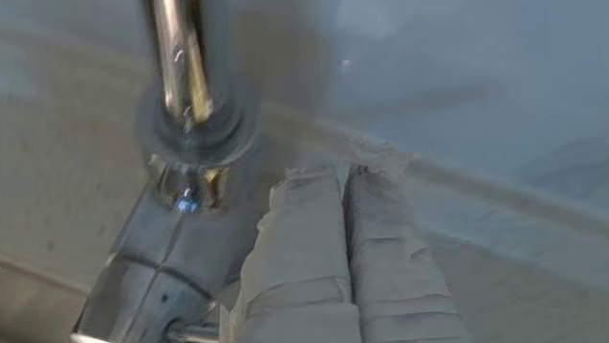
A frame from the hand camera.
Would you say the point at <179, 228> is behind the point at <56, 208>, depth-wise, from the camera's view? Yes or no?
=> No.
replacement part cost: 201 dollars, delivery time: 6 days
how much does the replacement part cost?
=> 201 dollars
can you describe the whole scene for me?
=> a shiny chrome fixture stands on the left, in front of a pale, blurry surface. two gripper fingers wrapped in whitish, layered material reach up from the bottom. the background is mostly grey-blue and beige, with a lighter band running across it diagonally.
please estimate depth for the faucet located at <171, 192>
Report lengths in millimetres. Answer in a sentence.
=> The camera sees the faucet located at <171, 192> at a depth of 233 mm.
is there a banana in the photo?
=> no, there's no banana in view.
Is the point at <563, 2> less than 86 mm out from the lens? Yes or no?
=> No.
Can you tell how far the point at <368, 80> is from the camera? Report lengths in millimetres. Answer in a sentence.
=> From where the picture was taken, the point at <368, 80> is about 269 mm away.
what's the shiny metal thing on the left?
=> a chrome faucet
